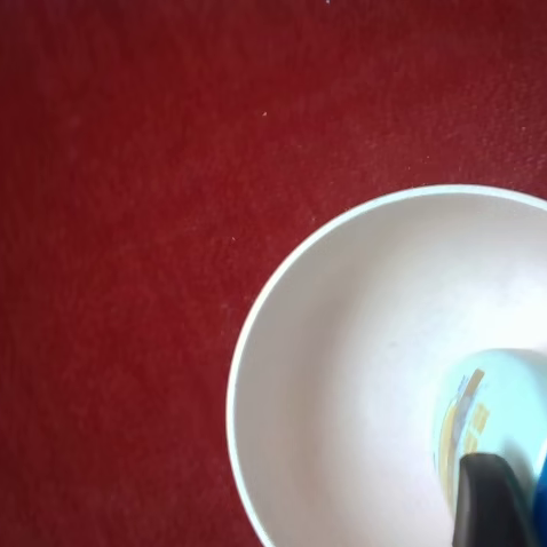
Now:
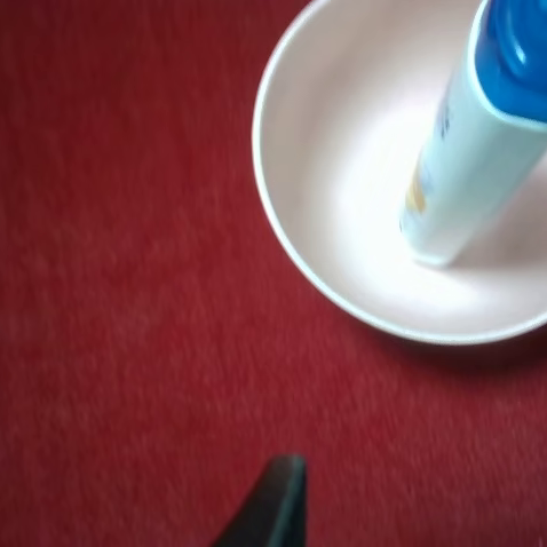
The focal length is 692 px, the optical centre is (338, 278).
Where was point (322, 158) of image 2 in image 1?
[338, 396]
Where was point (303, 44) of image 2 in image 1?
[272, 324]
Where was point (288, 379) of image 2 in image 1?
out of view
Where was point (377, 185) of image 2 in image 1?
[409, 403]
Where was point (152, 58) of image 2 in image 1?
[152, 308]
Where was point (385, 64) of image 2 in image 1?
[382, 277]
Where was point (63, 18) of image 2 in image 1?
[60, 289]
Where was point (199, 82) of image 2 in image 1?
[203, 322]
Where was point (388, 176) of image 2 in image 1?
[420, 390]
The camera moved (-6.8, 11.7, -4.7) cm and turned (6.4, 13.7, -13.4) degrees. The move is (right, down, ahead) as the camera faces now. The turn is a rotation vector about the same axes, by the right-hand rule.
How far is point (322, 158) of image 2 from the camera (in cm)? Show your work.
In image 1: (338, 396)
Lens distortion: small
Corrected for the turn = (338, 396) rotated by (-6.4, -13.7, 13.4) degrees = (129, 459)
Parallax in y = 459 - 158 = 301 px
Pixels from centre = 459 - 278 = 181 px
Depth = (focal length · move down - pixels from centre · move ahead) / parallax = (692 · 11.7 - 181 · (-4.7)) / 301 = (8096.4 - (-850.7)) / 301 = 8947.1 / 301 = 29.7 cm
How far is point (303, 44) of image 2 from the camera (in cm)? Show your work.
In image 1: (272, 324)
Lens distortion: small
Corrected for the turn = (272, 324) rotated by (-6.4, -13.7, 13.4) degrees = (78, 369)
Parallax in y = 369 - 44 = 325 px
Pixels from centre = 369 - 278 = 91 px
Depth = (focal length · move down - pixels from centre · move ahead) / parallax = (692 · 11.7 - 91 · (-4.7)) / 325 = (8096.4 - (-427.7)) / 325 = 8524.1 / 325 = 26.2 cm
